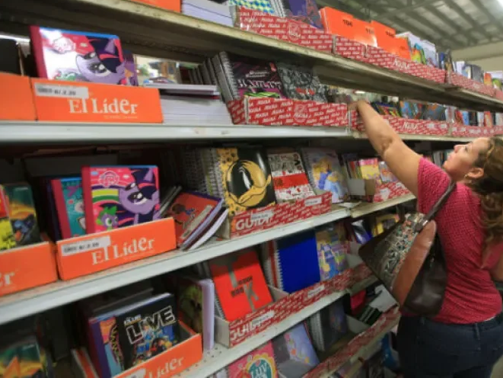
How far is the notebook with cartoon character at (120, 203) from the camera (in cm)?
101.7
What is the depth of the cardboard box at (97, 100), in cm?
90.3
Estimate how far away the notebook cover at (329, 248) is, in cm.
193.6
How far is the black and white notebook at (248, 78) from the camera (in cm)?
145.9
